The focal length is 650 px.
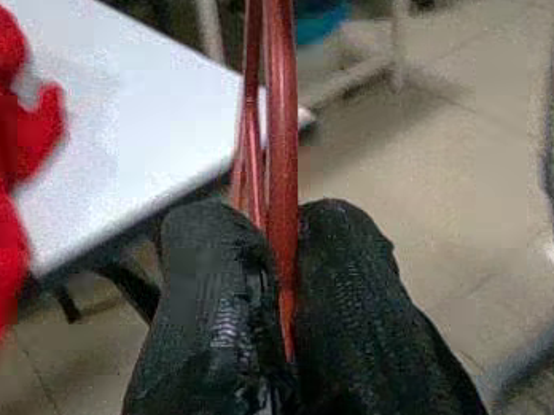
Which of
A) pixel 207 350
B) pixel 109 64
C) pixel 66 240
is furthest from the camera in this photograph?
pixel 109 64

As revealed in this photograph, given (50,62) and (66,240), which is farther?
(50,62)

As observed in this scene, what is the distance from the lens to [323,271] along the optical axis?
0.076m

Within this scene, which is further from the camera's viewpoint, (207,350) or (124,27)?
(124,27)

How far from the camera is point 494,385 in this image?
52.3 cm

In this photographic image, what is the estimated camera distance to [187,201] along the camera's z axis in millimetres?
311

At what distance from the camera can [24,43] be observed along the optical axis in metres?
0.365

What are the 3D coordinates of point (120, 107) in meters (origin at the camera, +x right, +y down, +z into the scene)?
(-0.091, -0.057, 0.360)

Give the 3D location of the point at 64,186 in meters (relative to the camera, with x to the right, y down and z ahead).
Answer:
(-0.105, -0.010, 0.308)

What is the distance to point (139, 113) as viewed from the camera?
35.4 centimetres

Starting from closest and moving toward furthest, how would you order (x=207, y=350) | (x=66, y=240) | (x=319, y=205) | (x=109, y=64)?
(x=207, y=350)
(x=319, y=205)
(x=66, y=240)
(x=109, y=64)

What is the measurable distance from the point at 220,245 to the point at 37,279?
0.718 feet

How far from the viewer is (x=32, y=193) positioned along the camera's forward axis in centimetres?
30.8

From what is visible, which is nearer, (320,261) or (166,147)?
(320,261)

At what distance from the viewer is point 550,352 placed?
547 mm

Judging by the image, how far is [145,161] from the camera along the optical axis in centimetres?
31.8

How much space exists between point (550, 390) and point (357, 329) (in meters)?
0.522

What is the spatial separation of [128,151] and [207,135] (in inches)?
1.65

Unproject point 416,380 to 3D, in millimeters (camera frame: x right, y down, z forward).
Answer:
(13, 16, 63)

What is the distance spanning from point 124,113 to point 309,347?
1.005 ft

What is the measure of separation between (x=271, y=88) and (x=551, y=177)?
32.6cm

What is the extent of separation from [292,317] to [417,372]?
0.018 meters

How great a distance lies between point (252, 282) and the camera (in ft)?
0.232
